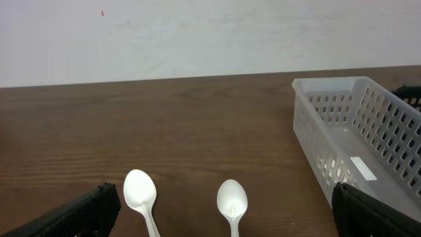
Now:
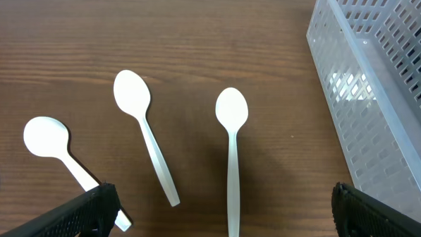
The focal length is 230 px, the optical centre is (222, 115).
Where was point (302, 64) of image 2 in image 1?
[293, 153]
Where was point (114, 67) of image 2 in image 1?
[125, 167]
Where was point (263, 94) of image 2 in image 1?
[260, 183]
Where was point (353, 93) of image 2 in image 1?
[338, 176]
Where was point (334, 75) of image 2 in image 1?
[320, 161]
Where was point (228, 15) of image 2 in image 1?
[224, 117]
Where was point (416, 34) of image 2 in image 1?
[383, 121]
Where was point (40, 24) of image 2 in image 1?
[65, 134]
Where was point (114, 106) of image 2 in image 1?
[122, 204]
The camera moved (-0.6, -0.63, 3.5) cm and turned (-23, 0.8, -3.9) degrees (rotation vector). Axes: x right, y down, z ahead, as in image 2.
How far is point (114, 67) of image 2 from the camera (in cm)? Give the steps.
Same point in image 1: (125, 167)
Lens distortion: small
Corrected for the turn = (125, 167) rotated by (23, -0.8, 3.9) degrees = (121, 67)
Parallax in x = 121 - 114 = 7 px, too small to triangulate
Depth by eye: about 30.0 cm
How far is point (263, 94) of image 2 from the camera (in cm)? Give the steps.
Same point in image 1: (260, 183)
Lens distortion: small
Corrected for the turn = (260, 183) rotated by (23, -0.8, 3.9) degrees = (254, 91)
Parallax in x = 254 - 263 = -9 px, too small to triangulate
Depth by eye: about 28.4 cm
